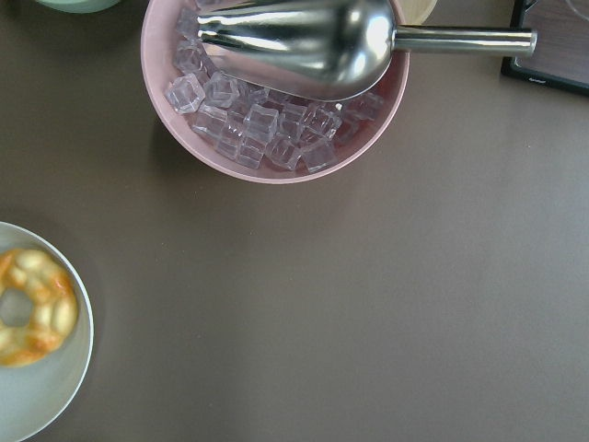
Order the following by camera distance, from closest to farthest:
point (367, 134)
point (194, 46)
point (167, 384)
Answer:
point (367, 134) → point (194, 46) → point (167, 384)

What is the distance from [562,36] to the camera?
41.1 cm

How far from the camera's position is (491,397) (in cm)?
40.4

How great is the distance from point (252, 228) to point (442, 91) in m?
0.226

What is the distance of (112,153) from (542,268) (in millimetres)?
425

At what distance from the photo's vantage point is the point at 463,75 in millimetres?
414

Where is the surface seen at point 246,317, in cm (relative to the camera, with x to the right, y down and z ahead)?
(-4.6, 9.1, 39.8)

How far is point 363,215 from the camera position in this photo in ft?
1.331

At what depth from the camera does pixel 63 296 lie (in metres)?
0.369

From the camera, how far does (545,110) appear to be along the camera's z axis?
416 mm

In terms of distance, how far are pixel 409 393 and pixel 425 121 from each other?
0.260 meters

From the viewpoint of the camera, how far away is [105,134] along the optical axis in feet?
1.313

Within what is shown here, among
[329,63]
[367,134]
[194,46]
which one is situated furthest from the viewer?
[194,46]

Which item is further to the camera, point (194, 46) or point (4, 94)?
point (4, 94)

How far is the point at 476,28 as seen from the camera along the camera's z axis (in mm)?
296

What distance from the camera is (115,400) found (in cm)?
39.1

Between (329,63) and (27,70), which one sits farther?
(27,70)

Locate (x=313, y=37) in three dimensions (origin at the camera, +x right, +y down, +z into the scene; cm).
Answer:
(1.2, -12.8, 29.8)

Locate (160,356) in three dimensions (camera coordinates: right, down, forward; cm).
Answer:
(-12.5, 12.7, 39.4)

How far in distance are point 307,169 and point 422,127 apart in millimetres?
135

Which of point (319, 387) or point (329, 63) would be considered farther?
point (319, 387)

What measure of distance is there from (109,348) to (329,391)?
208 millimetres

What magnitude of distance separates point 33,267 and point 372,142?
30.4 centimetres
